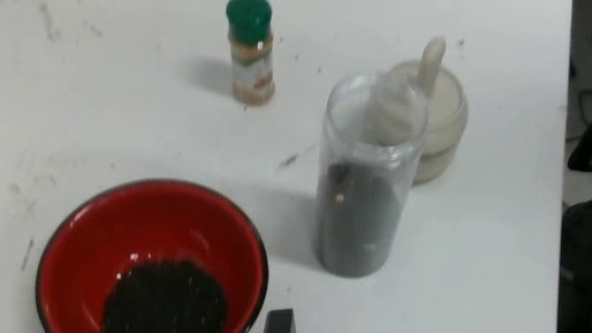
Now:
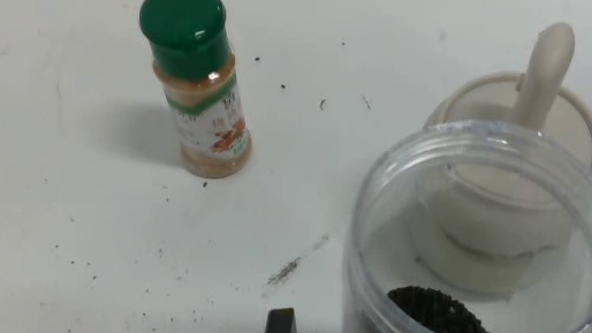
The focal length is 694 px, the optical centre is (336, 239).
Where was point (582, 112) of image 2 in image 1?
[456, 85]
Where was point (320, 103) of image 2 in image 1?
[318, 70]
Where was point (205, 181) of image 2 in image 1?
[245, 106]
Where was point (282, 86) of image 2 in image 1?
[296, 57]
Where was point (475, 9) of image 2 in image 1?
[420, 23]
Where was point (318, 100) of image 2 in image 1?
[317, 68]
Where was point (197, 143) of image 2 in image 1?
[244, 83]
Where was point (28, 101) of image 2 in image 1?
[140, 48]
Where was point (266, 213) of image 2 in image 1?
[279, 129]
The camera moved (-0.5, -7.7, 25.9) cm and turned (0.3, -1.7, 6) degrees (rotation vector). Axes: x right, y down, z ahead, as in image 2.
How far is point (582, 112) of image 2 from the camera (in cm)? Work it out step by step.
In image 1: (456, 85)
Lens distortion: small
With the camera's turn undone = (456, 85) rotated by (-0.3, 1.7, -6) degrees = (460, 75)
Parallax in x = 460 - 582 = -122 px
Pixels from centre = 460 - 336 = 124 px
Depth = (focal length * move right - pixels from centre * move ahead) / parallax = (694 * (-0.5) - 124 * 25.9) / (-122) = (-347 - 3211.6) / (-122) = -3558.6 / (-122) = 29.2 cm
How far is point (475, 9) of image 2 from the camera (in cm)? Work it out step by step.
In image 1: (420, 23)
Lens distortion: small
With the camera's turn undone = (420, 23) rotated by (-0.3, 1.7, -6) degrees = (418, 18)
Parallax in x = 418 - 475 = -57 px
Pixels from centre = 418 - 336 = 82 px
Depth = (focal length * move right - pixels from centre * move ahead) / parallax = (694 * (-0.5) - 82 * 25.9) / (-57) = (-347 - 2123.8) / (-57) = -2470.8 / (-57) = 43.3 cm
